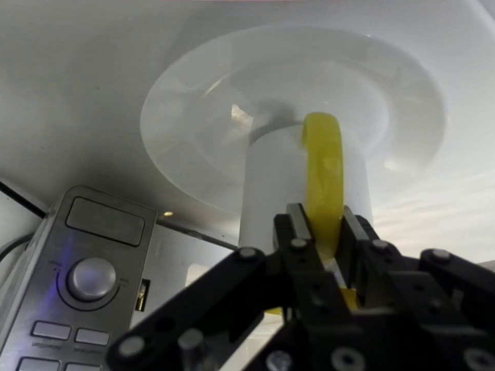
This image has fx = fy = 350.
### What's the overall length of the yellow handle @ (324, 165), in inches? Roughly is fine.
About 3 in, I think.

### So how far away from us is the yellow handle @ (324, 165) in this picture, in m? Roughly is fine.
That's 0.16 m.

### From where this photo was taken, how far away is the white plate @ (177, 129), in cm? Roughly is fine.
Approximately 23 cm.

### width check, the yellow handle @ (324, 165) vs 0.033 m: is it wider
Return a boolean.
False

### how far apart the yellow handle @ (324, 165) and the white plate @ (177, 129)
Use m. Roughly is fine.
About 0.11 m apart.

